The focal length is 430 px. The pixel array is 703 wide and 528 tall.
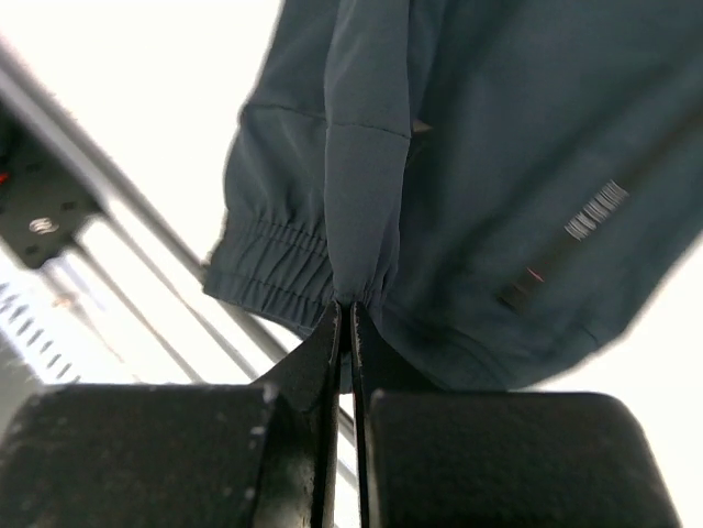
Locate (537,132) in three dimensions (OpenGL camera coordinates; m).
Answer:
(0.103, 0.073, -0.239)

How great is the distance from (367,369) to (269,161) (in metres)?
0.151

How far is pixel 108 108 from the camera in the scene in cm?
29.4

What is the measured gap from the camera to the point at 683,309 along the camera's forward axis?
221 millimetres

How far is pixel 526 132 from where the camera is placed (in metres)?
0.240

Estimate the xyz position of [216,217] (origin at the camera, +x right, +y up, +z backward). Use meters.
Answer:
(-0.087, 0.029, -0.275)

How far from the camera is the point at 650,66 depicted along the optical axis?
0.229 m

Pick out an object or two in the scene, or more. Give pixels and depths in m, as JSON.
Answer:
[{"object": "dark shorts", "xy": [472, 187], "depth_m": 0.242}]

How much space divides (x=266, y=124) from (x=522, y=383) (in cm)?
19.3

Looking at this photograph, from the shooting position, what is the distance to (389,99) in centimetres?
17.3

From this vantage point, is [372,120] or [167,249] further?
[167,249]

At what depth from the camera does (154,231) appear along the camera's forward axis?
0.283 meters

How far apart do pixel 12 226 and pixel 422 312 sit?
284 millimetres

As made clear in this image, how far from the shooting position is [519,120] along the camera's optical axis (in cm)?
24.1

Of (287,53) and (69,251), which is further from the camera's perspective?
(69,251)

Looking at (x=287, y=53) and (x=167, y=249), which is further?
(x=167, y=249)

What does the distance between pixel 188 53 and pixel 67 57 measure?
9.5cm

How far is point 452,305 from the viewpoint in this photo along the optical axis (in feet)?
0.796
